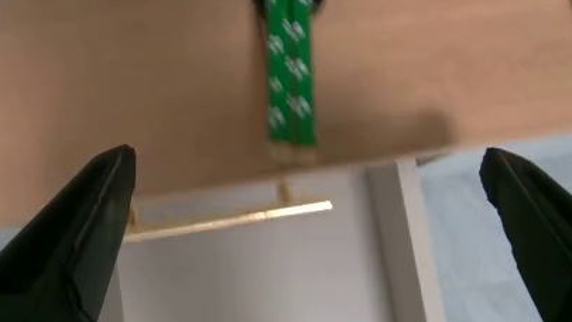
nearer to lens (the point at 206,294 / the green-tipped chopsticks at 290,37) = green-tipped chopsticks at 290,37
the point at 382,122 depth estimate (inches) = 6
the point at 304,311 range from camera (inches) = 22
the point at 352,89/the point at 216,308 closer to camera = point at 352,89
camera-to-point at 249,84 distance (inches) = 6
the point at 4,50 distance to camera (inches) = 6
